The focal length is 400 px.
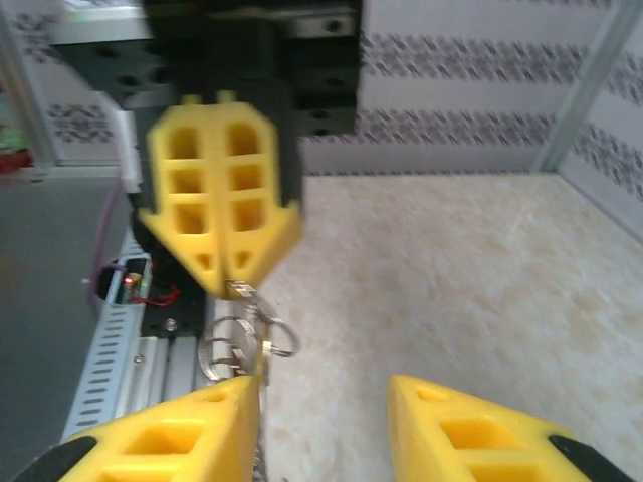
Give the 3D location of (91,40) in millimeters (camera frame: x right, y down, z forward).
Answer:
(-71, -63, 121)

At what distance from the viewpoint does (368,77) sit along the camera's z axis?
0.71 meters

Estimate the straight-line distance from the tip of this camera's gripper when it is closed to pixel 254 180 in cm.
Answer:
7.1

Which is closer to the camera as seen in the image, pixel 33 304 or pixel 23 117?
pixel 33 304

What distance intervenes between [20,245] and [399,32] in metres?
0.67

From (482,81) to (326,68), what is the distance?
2.382 feet

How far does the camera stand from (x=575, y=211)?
2.404 ft

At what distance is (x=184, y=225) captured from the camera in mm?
131

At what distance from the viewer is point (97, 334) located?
0.44m

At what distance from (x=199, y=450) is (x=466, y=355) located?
45.5 cm

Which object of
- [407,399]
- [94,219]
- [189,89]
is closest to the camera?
[407,399]

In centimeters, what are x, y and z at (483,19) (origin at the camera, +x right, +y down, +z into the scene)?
(28.2, -39.2, 68.0)

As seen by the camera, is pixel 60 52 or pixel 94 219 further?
pixel 94 219

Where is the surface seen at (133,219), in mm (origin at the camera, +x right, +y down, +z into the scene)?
(-202, -28, 422)

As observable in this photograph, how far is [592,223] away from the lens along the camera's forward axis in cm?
70.7

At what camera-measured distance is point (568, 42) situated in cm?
73.2

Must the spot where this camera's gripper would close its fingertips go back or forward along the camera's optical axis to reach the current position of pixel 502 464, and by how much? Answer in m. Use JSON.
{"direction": "back", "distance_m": 0.036}

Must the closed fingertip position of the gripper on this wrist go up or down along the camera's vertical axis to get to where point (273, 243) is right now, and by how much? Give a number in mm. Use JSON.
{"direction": "up", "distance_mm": 36}

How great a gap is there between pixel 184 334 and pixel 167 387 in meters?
0.06

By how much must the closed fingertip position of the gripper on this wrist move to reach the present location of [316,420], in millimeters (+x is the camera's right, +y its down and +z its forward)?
(-5, 137, 295)

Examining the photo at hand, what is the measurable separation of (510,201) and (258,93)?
726 mm

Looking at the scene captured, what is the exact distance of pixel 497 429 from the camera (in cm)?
6.8

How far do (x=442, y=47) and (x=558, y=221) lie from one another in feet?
1.22

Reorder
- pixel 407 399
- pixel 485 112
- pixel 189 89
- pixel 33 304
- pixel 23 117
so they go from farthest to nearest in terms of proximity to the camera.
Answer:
pixel 485 112 → pixel 23 117 → pixel 33 304 → pixel 189 89 → pixel 407 399

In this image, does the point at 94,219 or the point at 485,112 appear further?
the point at 485,112

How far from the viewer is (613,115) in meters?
0.75

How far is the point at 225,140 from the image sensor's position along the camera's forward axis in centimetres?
12.3
